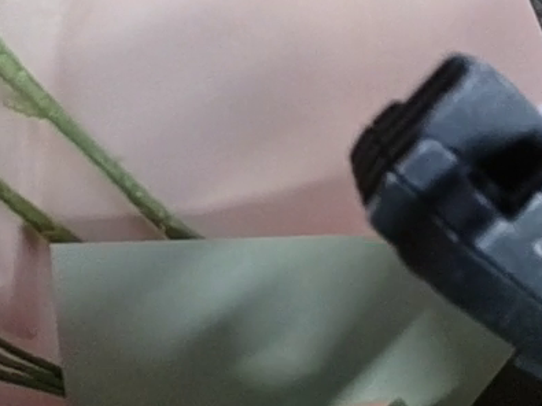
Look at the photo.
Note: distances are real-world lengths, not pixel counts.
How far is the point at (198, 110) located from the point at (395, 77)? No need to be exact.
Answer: 4 inches
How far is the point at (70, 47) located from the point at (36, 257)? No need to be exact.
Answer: 3 inches
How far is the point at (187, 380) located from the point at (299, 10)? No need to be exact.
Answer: 7 inches
